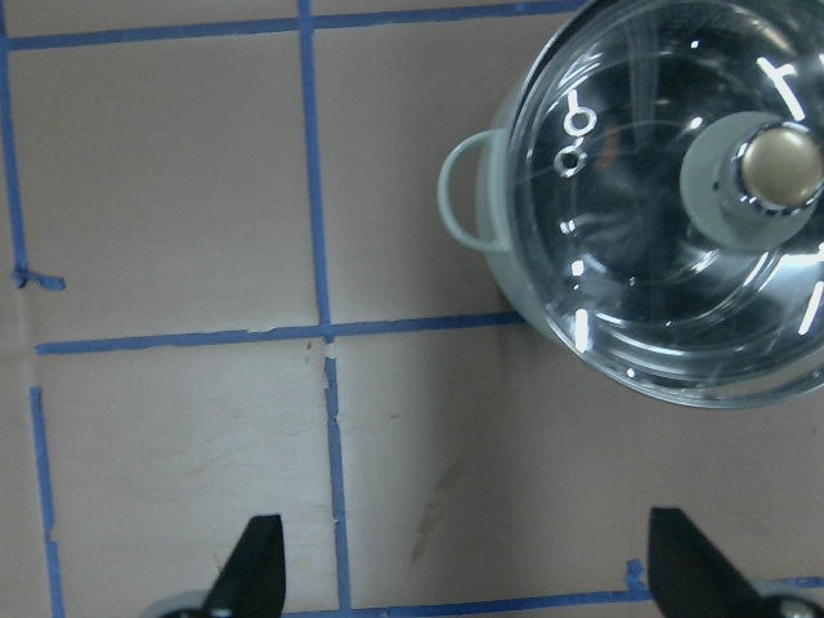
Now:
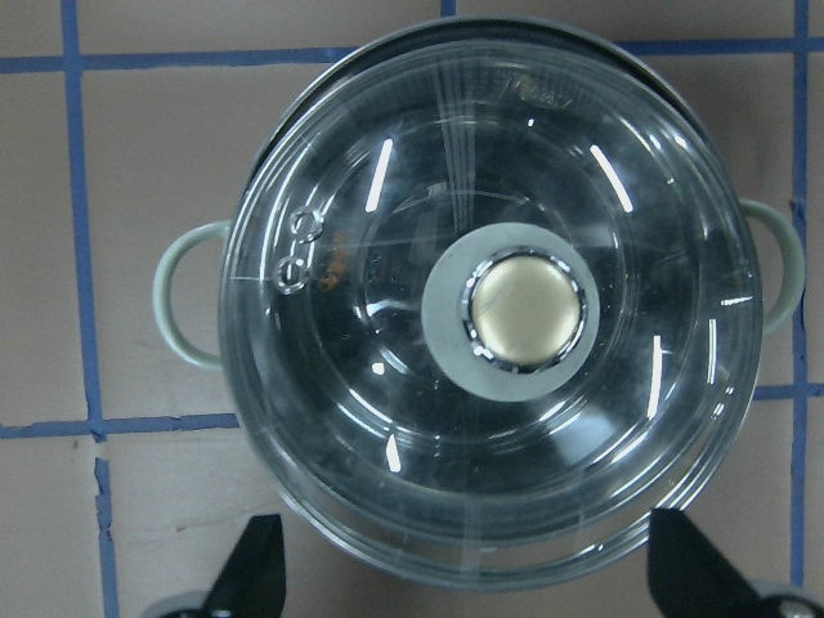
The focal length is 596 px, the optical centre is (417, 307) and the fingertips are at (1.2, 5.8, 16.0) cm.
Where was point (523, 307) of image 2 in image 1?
[785, 163]
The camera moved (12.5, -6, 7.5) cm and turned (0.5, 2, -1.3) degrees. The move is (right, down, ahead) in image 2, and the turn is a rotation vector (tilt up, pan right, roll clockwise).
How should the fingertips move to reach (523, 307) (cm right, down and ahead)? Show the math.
Match in image 1: (785, 163)
Lens distortion: small
Corrected for the turn = (785, 163) rotated by (-0.5, -2, 1.3) degrees = (759, 179)
Parallax in x = 759 − 523 = 236 px
Pixels from centre = 759 − 417 = 342 px
Depth = (focal length × move right − pixels from centre × move ahead) ÷ parallax = (596 × 12.5 − 342 × 7.5) ÷ 236 = (7450 − 2565) ÷ 236 = 4885 ÷ 236 = 20.7 cm
Right of the camera = (x − centre x) × depth ÷ focal length = (523 − 417) × 20.7 ÷ 596 = 3.7 cm
Down from the camera = (y − centre y) × depth ÷ focal length = (307 − 307) × 20.7 ÷ 596 = 0.0 cm
From the fingertips = (right, down, depth) − fingertips = (3.7, 0.0, 20.7) − (1.2, 5.8, 16.0) = (2.5, -5.8, 4.7) cm
Would closing now pinch that exact spot? no
